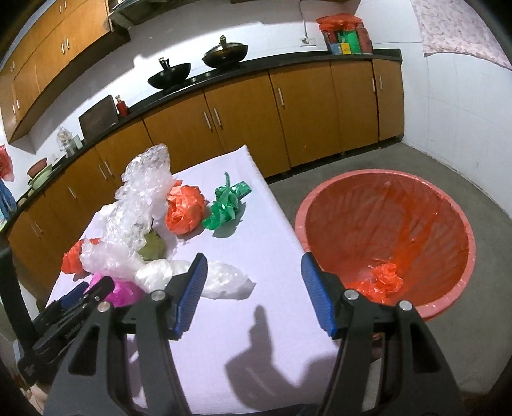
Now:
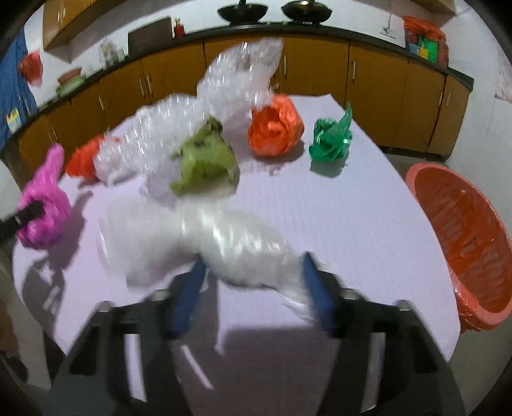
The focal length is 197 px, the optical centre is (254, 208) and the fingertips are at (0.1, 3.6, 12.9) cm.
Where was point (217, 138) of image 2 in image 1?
[144, 232]
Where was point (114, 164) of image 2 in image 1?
[94, 258]
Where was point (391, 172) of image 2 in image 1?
[274, 215]
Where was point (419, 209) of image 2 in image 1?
[292, 242]
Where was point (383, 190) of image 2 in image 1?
[264, 236]
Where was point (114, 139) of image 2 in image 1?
[89, 240]
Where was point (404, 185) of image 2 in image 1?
[282, 224]
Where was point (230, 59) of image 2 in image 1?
[133, 168]
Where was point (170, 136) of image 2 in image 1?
[117, 233]
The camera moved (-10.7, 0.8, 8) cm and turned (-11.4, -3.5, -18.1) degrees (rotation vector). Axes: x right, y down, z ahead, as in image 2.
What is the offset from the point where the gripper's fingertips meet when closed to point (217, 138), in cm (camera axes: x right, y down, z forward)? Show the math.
Match in image 1: (144, 232)
Lens distortion: too large to triangulate
Depth by eye: about 19.0 cm
Right of the camera: about -3.8 cm
Down from the camera: about -7.2 cm
Offset = (right, down, depth) - fingertips = (-3.8, -7.2, 19.0) - (0.1, 3.6, 12.9) = (-3.9, -10.8, 6.1) cm
Between the fingers? no
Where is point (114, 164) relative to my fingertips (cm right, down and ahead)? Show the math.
Match in image 1: (94, 258)
Lens distortion: too large to triangulate
Depth by eye: about 21.0 cm
Right of the camera: about -18.8 cm
Down from the camera: about -6.0 cm
Offset = (right, down, depth) - fingertips = (-18.8, -6.0, 21.0) - (0.1, 3.6, 12.9) = (-18.9, -9.6, 8.1) cm
Between the fingers? no
